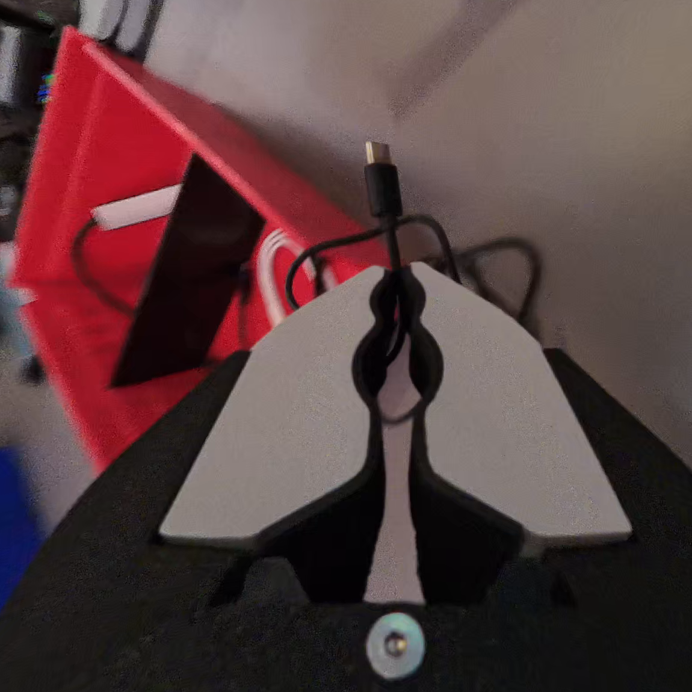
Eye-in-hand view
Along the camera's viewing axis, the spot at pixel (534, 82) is 23 cm out.
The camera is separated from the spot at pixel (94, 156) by 40 cm.
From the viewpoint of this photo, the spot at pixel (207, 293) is 38 cm away.
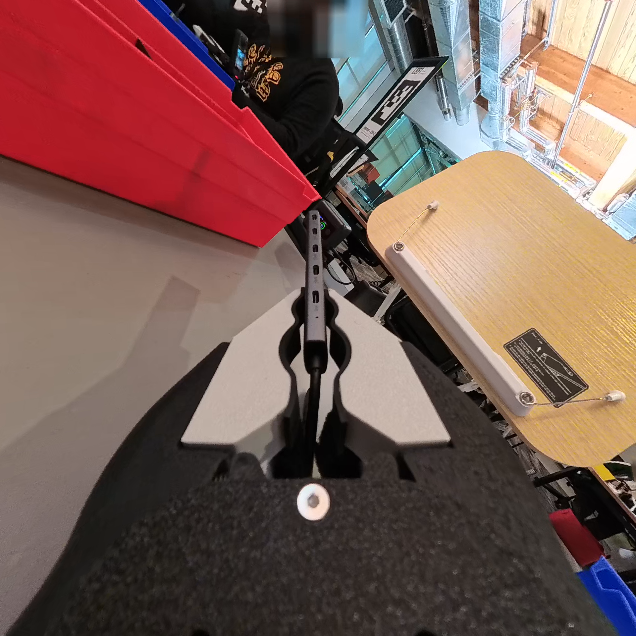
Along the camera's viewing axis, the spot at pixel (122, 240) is 20 cm out.
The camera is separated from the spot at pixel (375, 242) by 33 cm.
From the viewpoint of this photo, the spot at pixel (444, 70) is 396 cm away.
